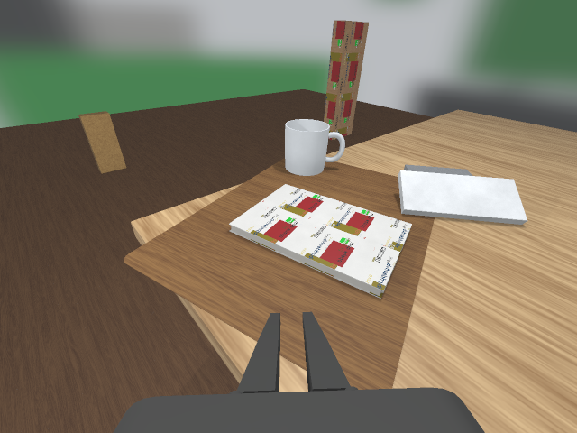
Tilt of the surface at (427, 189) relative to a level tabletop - 27 degrees
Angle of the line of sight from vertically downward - 56 degrees
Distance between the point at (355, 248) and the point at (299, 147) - 22.8 cm
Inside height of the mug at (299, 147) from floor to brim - 7.9 cm
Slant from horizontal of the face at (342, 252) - 0 degrees
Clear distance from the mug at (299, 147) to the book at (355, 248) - 6.3 cm
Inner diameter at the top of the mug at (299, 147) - 7.6 cm
